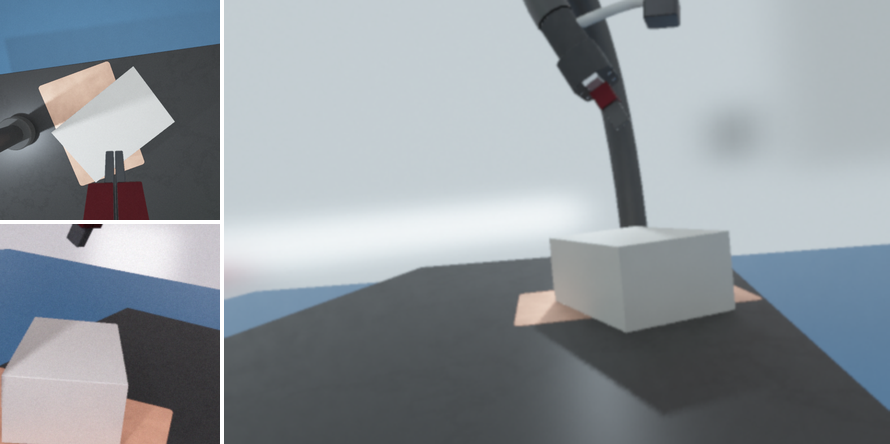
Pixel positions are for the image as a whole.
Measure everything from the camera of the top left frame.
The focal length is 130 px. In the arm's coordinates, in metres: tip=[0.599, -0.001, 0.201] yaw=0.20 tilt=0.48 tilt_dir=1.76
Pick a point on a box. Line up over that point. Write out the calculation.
Box: pixel (113, 123)
Spot straight below the gripper: (113, 124)
Error right in the image: about 0.001 m
Error up in the image: about 0.002 m
Image right, in the arm's axes = (cos(yaw), sin(yaw)) = (cos(0.20), sin(0.20)) = (0.980, 0.199)
Image up, in the arm's axes = (-sin(yaw), cos(yaw)) = (-0.199, 0.980)
Move = error right * image right + error up * image up = 0.001 * (0.980, 0.199) + 0.002 * (-0.199, 0.980) = (0.001, 0.002) m
New position = tip + move = (0.599, -0.001) + (0.001, 0.002) = (0.600, 0.001) m
Distance to move = sqrt(0.001^2 + 0.002^2) = 0.002 m
Lined up before the move (within 0.02 m)? 0.002 < 0.02, so yes
